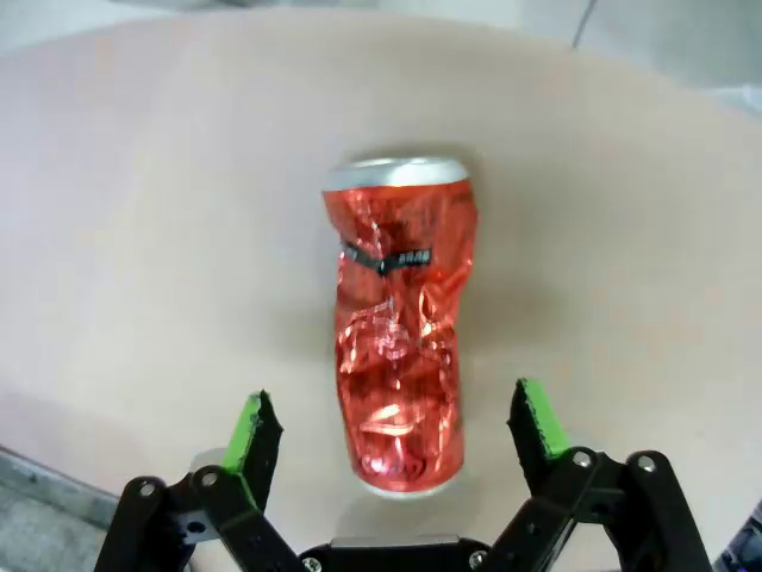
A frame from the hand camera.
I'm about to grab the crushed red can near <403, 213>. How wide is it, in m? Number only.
0.04
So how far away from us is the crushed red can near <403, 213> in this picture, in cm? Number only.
13
